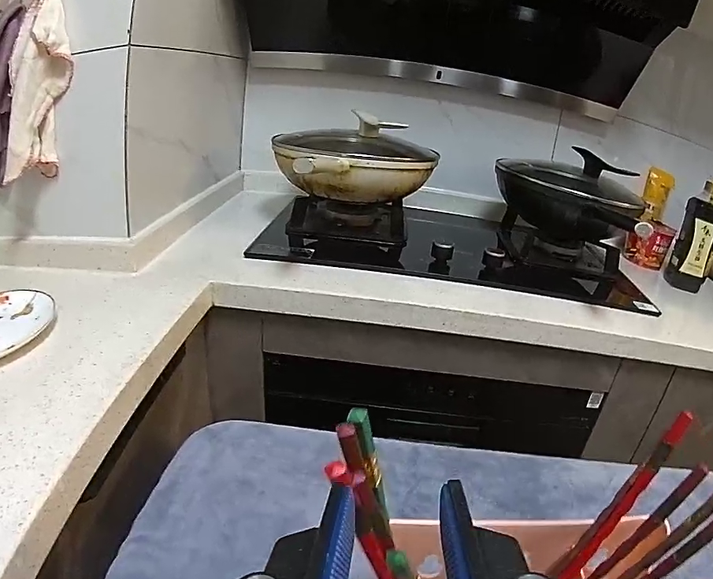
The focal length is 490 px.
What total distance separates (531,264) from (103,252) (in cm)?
76.9

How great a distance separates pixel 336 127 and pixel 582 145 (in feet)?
2.062

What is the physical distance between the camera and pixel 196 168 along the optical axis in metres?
0.940

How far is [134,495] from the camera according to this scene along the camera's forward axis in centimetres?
48.7

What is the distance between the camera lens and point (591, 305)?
77.6 centimetres

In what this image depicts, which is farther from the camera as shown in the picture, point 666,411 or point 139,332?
point 666,411

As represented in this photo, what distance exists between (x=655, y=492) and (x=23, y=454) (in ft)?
2.182

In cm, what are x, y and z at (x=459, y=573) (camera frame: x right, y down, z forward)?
(1.9, 5.4, 8.0)

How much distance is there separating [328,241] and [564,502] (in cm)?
61.6

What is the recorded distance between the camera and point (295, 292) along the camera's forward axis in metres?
0.704

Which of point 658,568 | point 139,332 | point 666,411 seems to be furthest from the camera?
point 666,411

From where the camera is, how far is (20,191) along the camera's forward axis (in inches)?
26.70

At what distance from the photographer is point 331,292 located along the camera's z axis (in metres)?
0.708

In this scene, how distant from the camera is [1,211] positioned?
69.3cm

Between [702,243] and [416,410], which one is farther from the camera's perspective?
[702,243]

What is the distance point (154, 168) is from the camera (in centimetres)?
75.2

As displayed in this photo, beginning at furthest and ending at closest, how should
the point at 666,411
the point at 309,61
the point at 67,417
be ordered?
the point at 309,61 → the point at 666,411 → the point at 67,417

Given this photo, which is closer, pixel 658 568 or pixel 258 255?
pixel 658 568

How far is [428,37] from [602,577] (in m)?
1.054

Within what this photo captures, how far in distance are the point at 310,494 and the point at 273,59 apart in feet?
3.275

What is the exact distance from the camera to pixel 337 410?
80.5 cm

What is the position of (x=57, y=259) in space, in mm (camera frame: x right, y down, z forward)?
(-505, -70, 711)

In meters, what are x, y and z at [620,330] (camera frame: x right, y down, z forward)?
(0.423, 0.054, 0.698)
